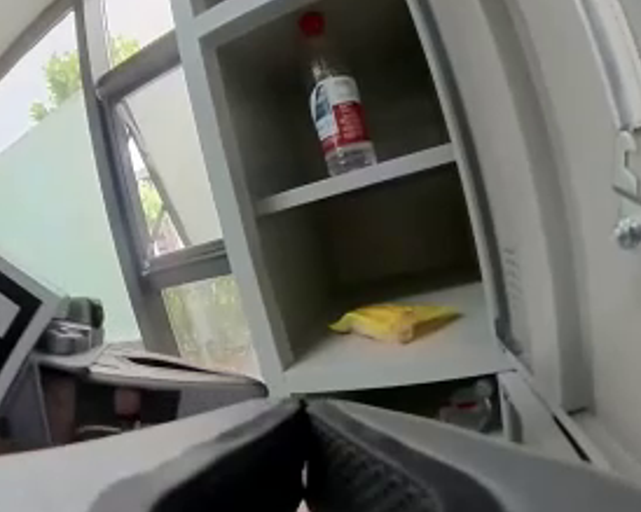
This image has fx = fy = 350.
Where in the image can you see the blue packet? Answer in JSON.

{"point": null}

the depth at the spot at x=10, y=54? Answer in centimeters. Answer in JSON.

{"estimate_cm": 152.6}

